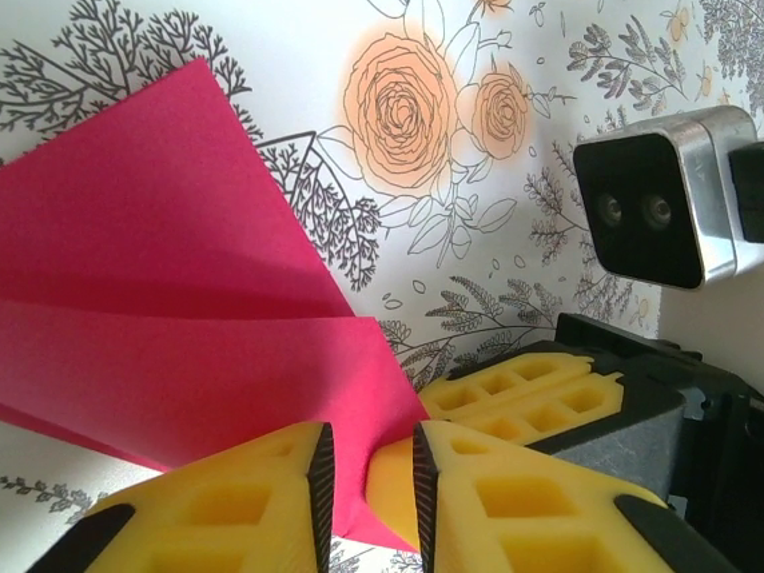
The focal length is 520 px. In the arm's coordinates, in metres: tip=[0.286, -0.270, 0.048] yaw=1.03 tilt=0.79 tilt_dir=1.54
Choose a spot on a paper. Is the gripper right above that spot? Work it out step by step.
Paper: pixel (99, 269)
Where the gripper would land: (309, 411)
Offset right in the image ≈ -0.037 m
Offset up in the image ≈ 0.033 m
Image right, in the arm's axes = (cos(yaw), sin(yaw)) = (cos(1.03), sin(1.03)) = (0.515, 0.857)
Image up, in the arm's axes = (-sin(yaw), cos(yaw)) = (-0.857, 0.515)
Move = offset right × image right + offset up × image up = -0.037 × (0.515, 0.857) + 0.033 × (-0.857, 0.515) = (-0.047, -0.015) m
Goal = tip + move = (0.286, -0.270) + (-0.047, -0.015) = (0.239, -0.285) m
Length of the move = √((-0.047)² + (-0.015)²) = 0.049 m
Lined up (within 0.02 m)? 0.049 ≥ 0.02, so no
